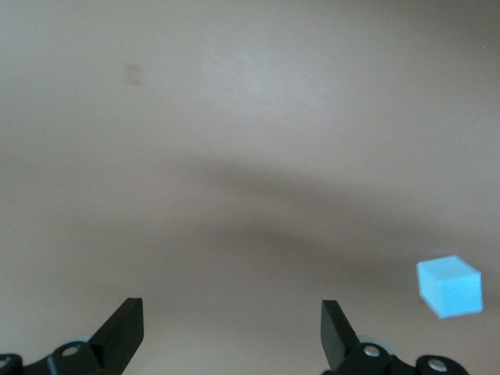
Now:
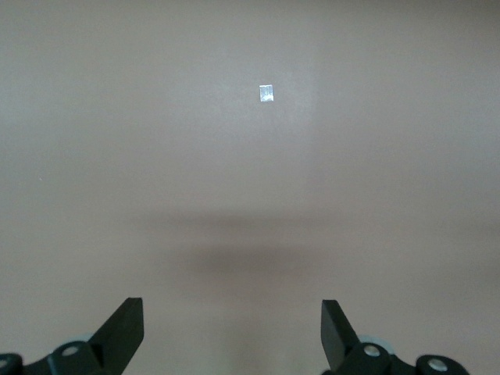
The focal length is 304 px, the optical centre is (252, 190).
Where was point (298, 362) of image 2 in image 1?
out of view
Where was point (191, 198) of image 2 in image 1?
[29, 185]
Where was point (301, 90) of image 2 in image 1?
[177, 82]
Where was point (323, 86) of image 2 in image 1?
[205, 82]
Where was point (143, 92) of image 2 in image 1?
out of view
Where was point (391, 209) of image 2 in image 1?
[265, 253]
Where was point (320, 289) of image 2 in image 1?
[169, 322]
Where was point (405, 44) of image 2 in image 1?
[321, 51]
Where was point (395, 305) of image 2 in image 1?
[253, 358]
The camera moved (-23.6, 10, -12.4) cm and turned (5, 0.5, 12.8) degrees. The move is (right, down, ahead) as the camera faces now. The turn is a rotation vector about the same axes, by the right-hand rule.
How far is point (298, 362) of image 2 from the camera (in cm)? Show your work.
Same point in image 1: out of view, so can't triangulate
Estimated depth ≈ 66.6 cm
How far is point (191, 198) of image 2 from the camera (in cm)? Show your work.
Same point in image 1: (29, 185)
Lens distortion: small
With the camera's turn undone = (29, 185) rotated by (-5, -0.5, -12.8) degrees = (30, 262)
Disparity in x = 30 - 191 = -161 px
Pixels from centre = 30 - 252 = -222 px
Depth = (focal length × move right - pixels from centre × move ahead) / disparity = (304 × (-23.6) - (-222) × (-12.4)) / (-161) = (-7174.4 - 2752.8) / (-161) = -9927.2 / (-161) = 61.7 cm
